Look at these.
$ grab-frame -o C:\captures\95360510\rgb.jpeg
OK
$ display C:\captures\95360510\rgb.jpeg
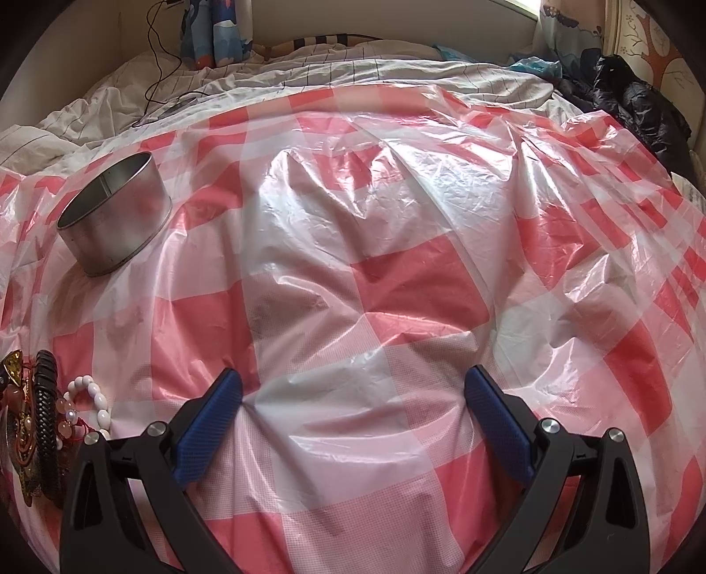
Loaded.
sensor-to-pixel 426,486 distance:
7 centimeters
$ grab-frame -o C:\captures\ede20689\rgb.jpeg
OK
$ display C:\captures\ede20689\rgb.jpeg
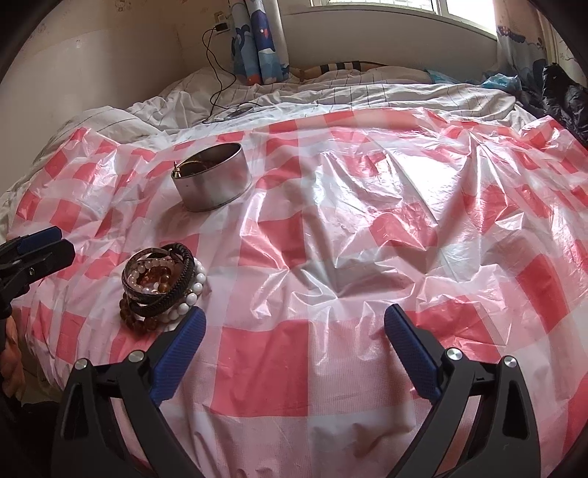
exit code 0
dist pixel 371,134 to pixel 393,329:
33 centimeters
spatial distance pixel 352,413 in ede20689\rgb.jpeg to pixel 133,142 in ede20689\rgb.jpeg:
73 centimeters
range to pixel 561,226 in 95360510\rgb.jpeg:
14 centimeters
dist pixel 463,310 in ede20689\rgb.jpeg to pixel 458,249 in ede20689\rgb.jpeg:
6 centimeters
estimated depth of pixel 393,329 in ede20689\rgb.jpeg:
10 centimeters
